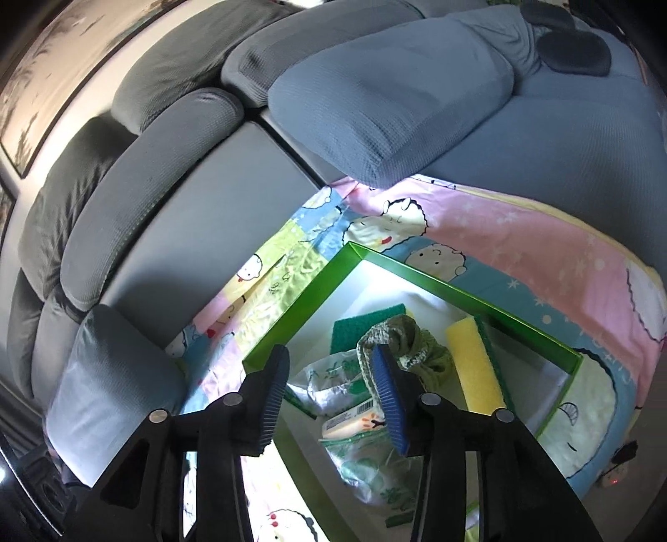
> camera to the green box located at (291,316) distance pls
0.297m
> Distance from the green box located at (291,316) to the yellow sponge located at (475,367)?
0.210m
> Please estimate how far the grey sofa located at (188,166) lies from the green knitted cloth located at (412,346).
0.597m
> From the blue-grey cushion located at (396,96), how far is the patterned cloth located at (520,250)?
0.366m
